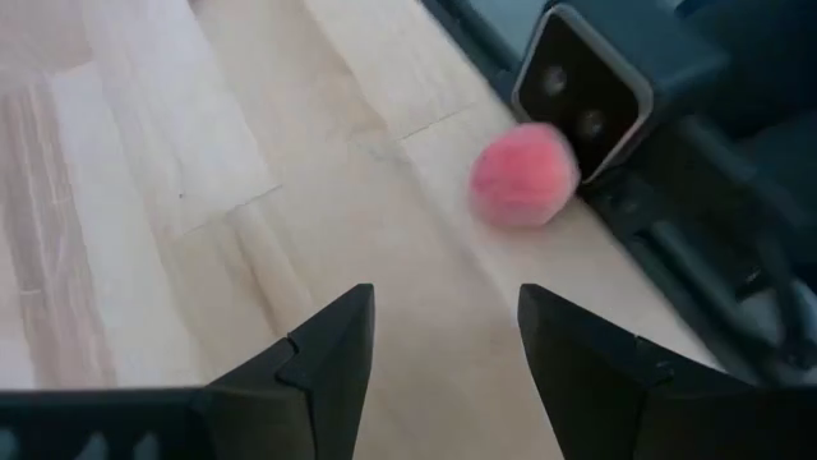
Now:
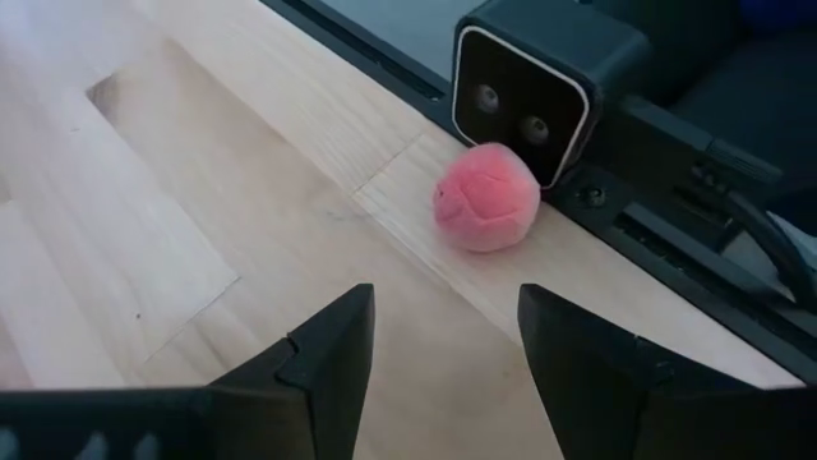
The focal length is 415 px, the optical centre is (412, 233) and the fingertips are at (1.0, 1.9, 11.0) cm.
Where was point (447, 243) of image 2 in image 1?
[476, 208]
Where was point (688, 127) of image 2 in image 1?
[735, 159]
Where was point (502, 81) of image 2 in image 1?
[573, 68]
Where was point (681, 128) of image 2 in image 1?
[728, 159]
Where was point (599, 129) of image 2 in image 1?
[648, 140]
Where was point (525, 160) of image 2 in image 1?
[571, 150]
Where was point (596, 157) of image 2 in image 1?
[639, 166]
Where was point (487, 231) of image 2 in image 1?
[514, 208]
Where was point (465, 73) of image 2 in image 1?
[540, 52]
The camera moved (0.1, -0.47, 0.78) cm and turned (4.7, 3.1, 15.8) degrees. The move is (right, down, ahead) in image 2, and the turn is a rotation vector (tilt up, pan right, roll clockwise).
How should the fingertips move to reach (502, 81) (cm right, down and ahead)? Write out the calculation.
In image 1: (573, 68)
Lens distortion: small
Corrected for the turn = (573, 68) rotated by (-4.7, -3.1, -15.8) degrees = (500, 76)
Shift in y = 76 − 81 = -5 px, too small to triangulate
Estimated depth ≈ 11.4 cm
Right of the camera = (x − centre x) × depth ÷ focal length = (502 − 412) × 11.4 ÷ 415 = 2.5 cm
Down from the camera = (y − centre y) × depth ÷ focal length = (81 − 233) × 11.4 ÷ 415 = -4.2 cm
From the fingertips = (right, down, depth) − fingertips = (2.5, -4.2, 11.4) − (1.0, 1.9, 11.0) = (1.5, -6.1, 0.4) cm
Between the fingers? no
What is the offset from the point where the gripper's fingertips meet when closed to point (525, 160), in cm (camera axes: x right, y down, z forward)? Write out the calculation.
In image 1: (571, 150)
Lens distortion: small
Corrected for the turn = (571, 150) rotated by (-4.7, -3.1, -15.8) degrees = (521, 150)
Shift in y = 150 − 160 = -10 px
Pixels from centre = 150 − 233 = -83 px
Depth = (focal length × move down − pixels from centre × move ahead) ÷ shift = (415 × (-0.47) − (-83) × 0.78) ÷ (-10) = (-195.05 − (-64.74)) ÷ (-10) = -130.31 ÷ (-10) = 13.0 cm
Right of the camera = (x − centre x) × depth ÷ focal length = (525 − 412) × 13.0 ÷ 415 = 3.5 cm
Down from the camera = (y − centre y) × depth ÷ focal length = (160 − 233) × 13.0 ÷ 415 = -2.3 cm
From the fingertips = (right, down, depth) − fingertips = (3.5, -2.3, 13.0) − (1.0, 1.9, 11.0) = (2.5, -4.2, 2.0) cm
Between the fingers? no
